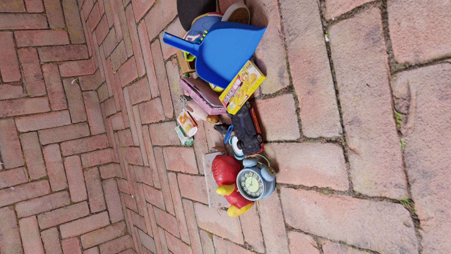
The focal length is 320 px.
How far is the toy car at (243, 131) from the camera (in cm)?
99.7
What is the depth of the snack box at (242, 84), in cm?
96.1
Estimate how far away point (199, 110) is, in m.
1.15
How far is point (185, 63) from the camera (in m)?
1.19
